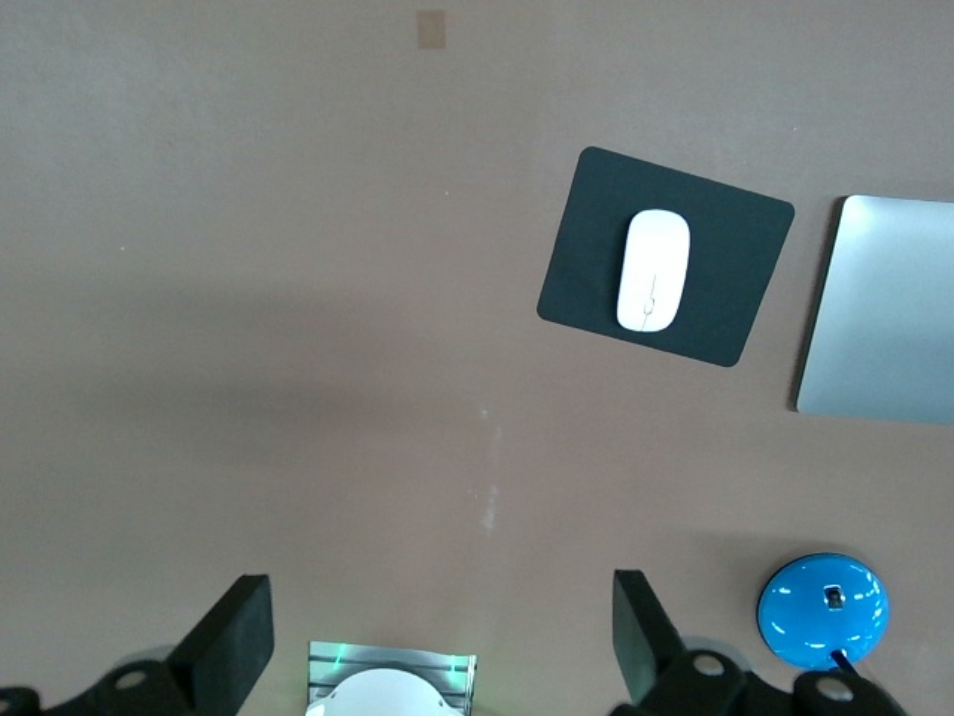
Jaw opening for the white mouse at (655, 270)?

5.9cm, roughly.

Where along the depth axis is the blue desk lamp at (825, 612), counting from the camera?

Depth: 62.0cm.

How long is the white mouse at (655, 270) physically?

Roughly 11.0cm at its longest.

